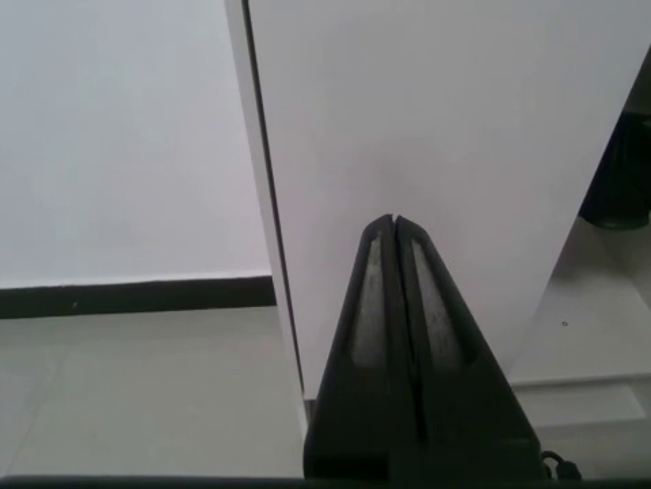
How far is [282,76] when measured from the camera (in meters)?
0.249

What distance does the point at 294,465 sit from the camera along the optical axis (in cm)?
60.1

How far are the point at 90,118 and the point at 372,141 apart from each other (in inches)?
17.26

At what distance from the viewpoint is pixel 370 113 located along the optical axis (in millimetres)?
268

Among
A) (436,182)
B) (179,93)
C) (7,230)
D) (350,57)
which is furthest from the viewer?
(7,230)

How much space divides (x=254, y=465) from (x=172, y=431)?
13.2 centimetres

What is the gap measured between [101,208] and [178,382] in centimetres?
28.2

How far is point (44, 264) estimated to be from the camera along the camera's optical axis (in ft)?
2.401

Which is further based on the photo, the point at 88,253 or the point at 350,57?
the point at 88,253

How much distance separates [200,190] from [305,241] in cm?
35.7

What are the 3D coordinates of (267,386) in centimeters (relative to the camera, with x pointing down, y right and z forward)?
(21.7, -8.8, 68.6)

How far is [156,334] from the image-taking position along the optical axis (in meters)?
0.758

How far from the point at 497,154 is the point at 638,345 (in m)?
0.436

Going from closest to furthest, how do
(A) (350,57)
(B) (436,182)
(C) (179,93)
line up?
(A) (350,57)
(B) (436,182)
(C) (179,93)

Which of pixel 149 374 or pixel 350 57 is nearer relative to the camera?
pixel 350 57

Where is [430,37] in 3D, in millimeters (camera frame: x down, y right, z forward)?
(-113, 57, 240)

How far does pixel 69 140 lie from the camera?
1.932ft

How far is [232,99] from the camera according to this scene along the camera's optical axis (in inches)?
21.58

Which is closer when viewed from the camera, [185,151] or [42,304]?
[185,151]

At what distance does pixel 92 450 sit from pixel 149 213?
338 millimetres

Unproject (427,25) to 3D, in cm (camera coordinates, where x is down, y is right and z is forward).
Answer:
(-11.8, 5.5, 23.6)

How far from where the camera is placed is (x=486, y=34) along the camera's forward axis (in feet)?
0.790

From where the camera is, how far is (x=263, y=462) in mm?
608
